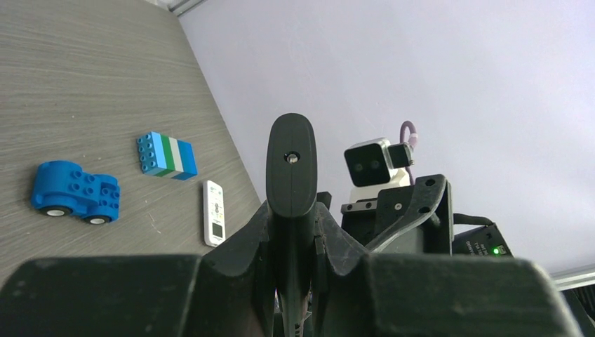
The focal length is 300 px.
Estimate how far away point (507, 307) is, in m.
0.031
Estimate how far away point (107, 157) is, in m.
0.435
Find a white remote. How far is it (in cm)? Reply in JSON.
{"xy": [211, 189], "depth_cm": 60.8}
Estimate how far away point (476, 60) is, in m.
0.693
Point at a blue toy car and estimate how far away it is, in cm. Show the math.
Position in the image: (73, 192)
Edges: (73, 215), (81, 169)
Size in pixels = √((81 − 73)² + (215 − 169)²) = 47 px
Physical size ≈ 5.3 cm
Distance from the camera = focal length × physical size / size in pixels = 300 × 5.3 / 47 = 33.8 cm
